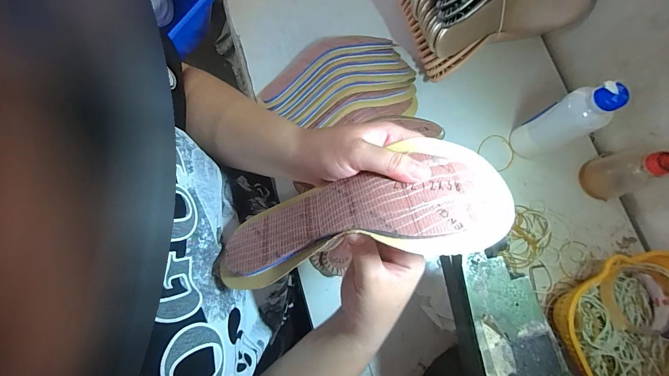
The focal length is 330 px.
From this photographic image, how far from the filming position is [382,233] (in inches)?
9.57

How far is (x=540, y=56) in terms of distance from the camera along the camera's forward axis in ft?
1.875

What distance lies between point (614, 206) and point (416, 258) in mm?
442

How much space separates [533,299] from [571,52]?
44.1cm

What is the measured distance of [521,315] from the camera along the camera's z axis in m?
0.311

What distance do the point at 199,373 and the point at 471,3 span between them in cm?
46.5

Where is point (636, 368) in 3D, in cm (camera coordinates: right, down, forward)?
(37.8, 22.6, 40.8)

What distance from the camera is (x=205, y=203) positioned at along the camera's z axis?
289 millimetres

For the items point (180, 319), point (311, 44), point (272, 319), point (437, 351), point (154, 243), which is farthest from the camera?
point (311, 44)

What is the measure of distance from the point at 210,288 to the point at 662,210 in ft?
2.002

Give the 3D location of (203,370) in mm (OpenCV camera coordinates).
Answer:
(-95, 132, 236)

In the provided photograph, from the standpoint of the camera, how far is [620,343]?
16.11 inches

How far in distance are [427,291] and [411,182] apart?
0.283 metres

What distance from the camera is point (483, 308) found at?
1.025 feet

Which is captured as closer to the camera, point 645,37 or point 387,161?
point 387,161

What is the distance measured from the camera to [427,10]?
45.5 centimetres

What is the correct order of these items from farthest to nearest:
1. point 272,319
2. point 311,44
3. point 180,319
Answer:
point 311,44
point 272,319
point 180,319

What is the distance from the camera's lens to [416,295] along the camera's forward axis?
48.6cm

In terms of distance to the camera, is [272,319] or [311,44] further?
[311,44]

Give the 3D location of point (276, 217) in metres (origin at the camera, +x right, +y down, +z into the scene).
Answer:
(-0.053, 0.027, 0.299)

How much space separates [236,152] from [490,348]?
0.314 meters

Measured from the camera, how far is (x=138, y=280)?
275 millimetres
